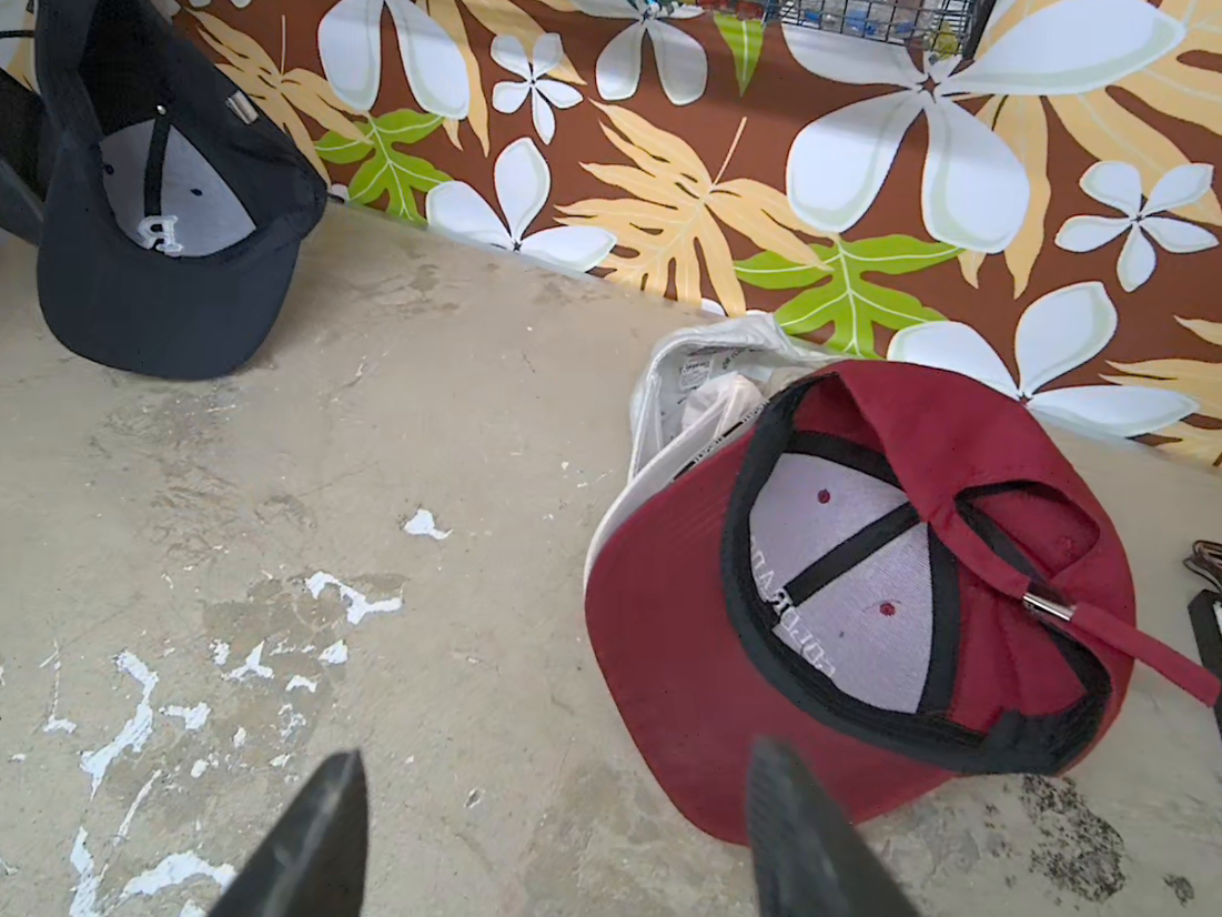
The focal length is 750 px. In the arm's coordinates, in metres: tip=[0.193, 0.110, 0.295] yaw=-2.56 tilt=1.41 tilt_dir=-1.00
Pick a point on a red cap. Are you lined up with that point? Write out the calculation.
Red cap: at (682, 742)
Spot straight below the gripper: below the picture
Error right in the picture ≈ 0.076 m
Error up in the picture ≈ 0.156 m
Picture right, in the arm's axes = (cos(yaw), sin(yaw)) = (cos(-2.56), sin(-2.56)) = (-0.836, -0.549)
Picture up, in the arm's axes = (-sin(yaw), cos(yaw)) = (0.549, -0.836)
Move = error right × picture right + error up × picture up = 0.076 × (-0.836, -0.549) + 0.156 × (0.549, -0.836) = (0.022, -0.172) m
Goal = tip + move = (0.193, 0.110) + (0.022, -0.172) = (0.215, -0.062) m
Distance to move = √(0.022² + (-0.172)²) = 0.173 m
Lined up (within 0.02 m)? 0.173 ≥ 0.02, so no
